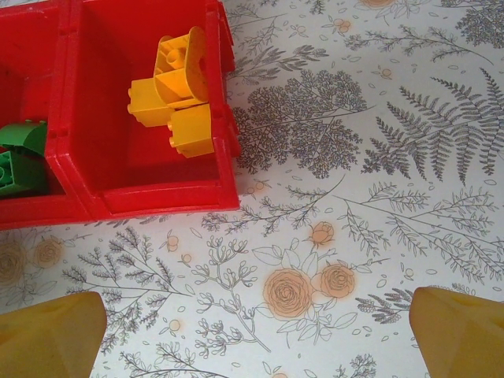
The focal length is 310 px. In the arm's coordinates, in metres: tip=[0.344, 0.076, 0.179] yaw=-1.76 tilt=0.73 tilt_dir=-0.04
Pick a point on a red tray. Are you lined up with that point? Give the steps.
Red tray: pixel (72, 57)
Where the gripper would land, going straight down: (283, 288)
Error right in the image: about -0.148 m
Error up in the image: about 0.173 m
Image right, in the arm's axes = (cos(yaw), sin(yaw)) = (cos(-1.76), sin(-1.76)) = (-0.188, -0.982)
Image up, in the arm's axes = (-sin(yaw), cos(yaw)) = (0.982, -0.188)
Move = error right * image right + error up * image up = -0.148 * (-0.188, -0.982) + 0.173 * (0.982, -0.188) = (0.198, 0.113) m
New position = tip + move = (0.344, 0.076) + (0.198, 0.113) = (0.542, 0.189) m
Distance to move = sqrt(0.198^2 + 0.113^2) = 0.228 m
Lined up (within 0.02 m)? 0.228 >= 0.02, so no
